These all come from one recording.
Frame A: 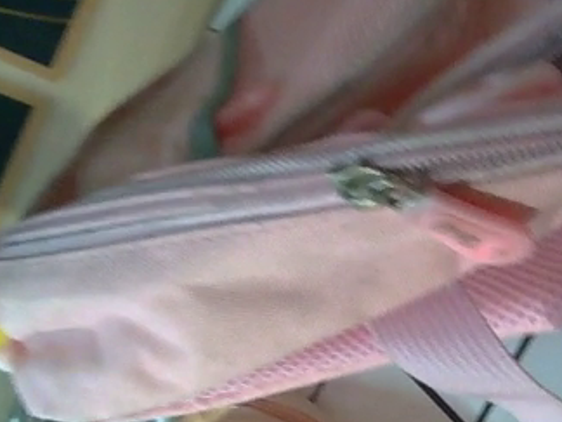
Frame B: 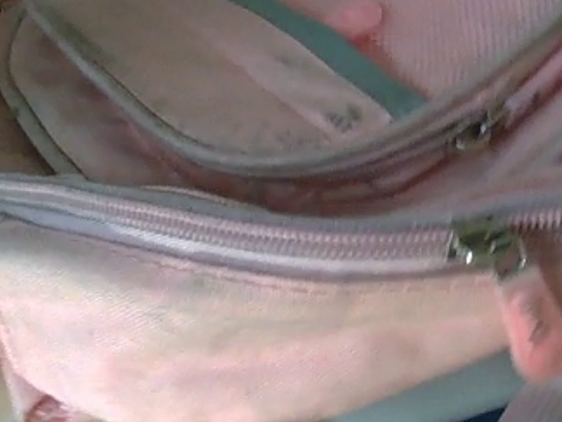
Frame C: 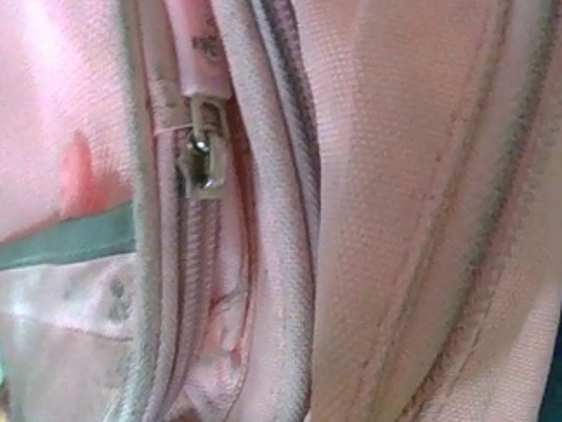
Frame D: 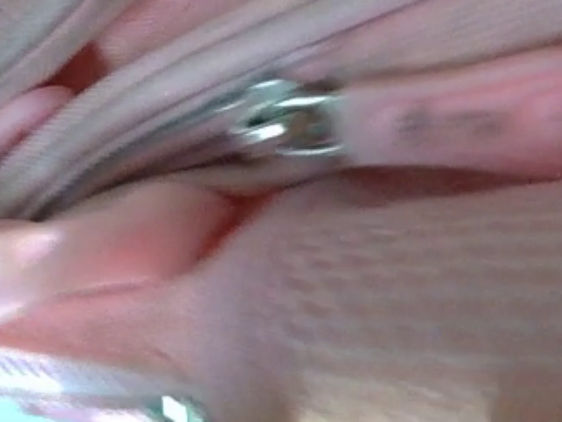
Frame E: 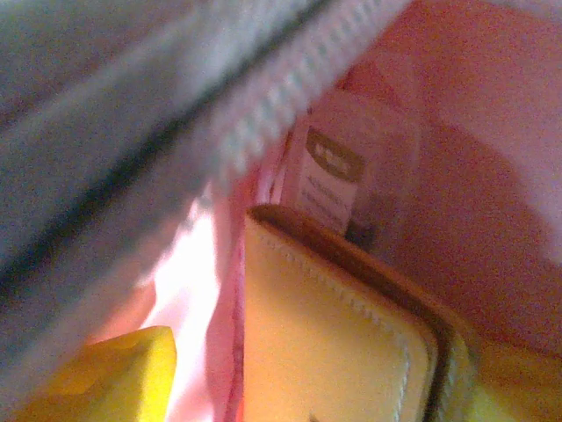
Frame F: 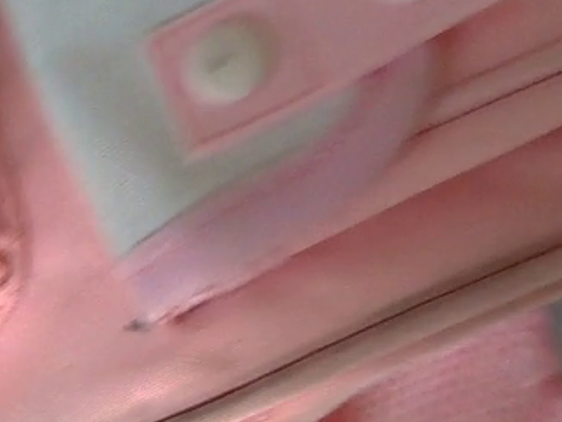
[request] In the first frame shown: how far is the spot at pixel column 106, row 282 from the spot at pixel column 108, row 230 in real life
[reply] 0.015 m.
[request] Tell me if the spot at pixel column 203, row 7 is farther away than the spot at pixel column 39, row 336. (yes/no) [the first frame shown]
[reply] Yes.
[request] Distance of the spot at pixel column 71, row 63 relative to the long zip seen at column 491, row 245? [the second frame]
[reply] 0.160 m.
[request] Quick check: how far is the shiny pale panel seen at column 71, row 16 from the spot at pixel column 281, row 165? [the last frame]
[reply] 0.049 m.
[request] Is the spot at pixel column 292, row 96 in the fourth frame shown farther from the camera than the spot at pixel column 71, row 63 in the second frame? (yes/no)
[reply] No.
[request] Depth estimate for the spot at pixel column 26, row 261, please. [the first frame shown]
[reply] 0.199 m.
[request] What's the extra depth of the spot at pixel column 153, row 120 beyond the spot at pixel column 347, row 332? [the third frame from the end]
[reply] 0.030 m.
